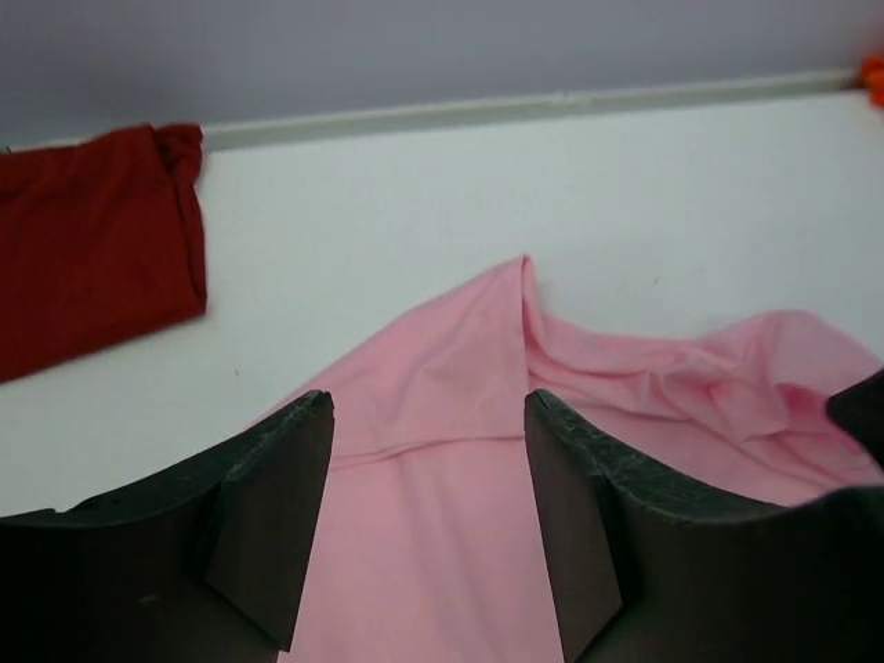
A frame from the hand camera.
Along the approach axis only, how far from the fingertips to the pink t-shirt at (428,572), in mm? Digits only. 30
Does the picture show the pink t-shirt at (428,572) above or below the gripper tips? below
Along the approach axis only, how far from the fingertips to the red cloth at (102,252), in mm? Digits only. 273
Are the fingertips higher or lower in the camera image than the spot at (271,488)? higher
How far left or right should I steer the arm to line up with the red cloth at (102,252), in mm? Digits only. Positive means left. +293
